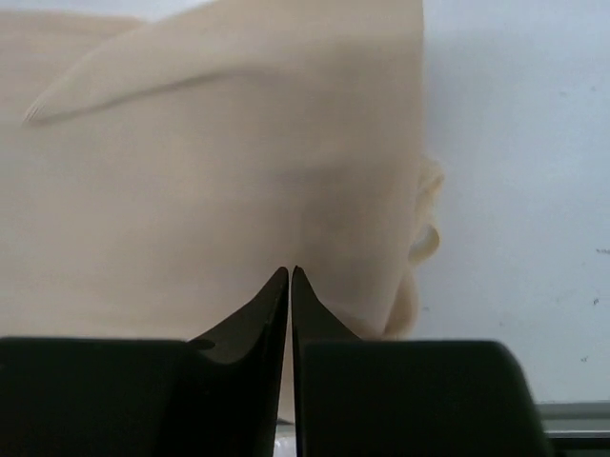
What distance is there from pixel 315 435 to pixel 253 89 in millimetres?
149

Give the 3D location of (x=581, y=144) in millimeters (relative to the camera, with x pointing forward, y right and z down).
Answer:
(165, 124, -40)

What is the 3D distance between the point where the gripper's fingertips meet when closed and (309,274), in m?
0.06

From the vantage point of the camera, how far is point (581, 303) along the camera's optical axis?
220mm

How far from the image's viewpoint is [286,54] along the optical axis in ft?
0.48

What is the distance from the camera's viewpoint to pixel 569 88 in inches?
6.04

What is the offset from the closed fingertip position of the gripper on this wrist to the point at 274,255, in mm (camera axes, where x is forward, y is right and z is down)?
(49, -10, -5)

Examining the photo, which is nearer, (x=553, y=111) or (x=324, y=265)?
(x=553, y=111)

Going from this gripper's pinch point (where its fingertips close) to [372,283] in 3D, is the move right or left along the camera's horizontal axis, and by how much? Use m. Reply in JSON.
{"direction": "right", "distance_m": 0.043}

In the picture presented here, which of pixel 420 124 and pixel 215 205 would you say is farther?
pixel 215 205

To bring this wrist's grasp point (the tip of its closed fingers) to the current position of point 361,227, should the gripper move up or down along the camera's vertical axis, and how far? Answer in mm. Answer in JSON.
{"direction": "up", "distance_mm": 20}

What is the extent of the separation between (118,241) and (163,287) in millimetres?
35

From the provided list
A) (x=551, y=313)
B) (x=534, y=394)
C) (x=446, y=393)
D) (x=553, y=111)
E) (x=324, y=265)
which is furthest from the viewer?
(x=534, y=394)

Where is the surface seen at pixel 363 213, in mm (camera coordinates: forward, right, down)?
(183, 29, -10)

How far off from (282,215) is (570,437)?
31.5 centimetres

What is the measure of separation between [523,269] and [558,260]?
1.8 centimetres

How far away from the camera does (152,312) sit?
21.7 cm

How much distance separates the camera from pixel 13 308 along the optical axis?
0.22m

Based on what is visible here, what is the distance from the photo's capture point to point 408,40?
145 millimetres

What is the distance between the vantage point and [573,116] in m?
0.16

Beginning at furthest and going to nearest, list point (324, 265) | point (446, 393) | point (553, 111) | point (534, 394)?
1. point (534, 394)
2. point (324, 265)
3. point (553, 111)
4. point (446, 393)

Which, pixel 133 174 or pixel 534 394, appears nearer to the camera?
pixel 133 174

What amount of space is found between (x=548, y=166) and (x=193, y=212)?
17.1cm

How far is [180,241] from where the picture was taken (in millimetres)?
194

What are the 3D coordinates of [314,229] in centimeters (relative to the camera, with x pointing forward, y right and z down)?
(19.0, 0.4, -0.2)

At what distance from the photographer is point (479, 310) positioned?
225 mm
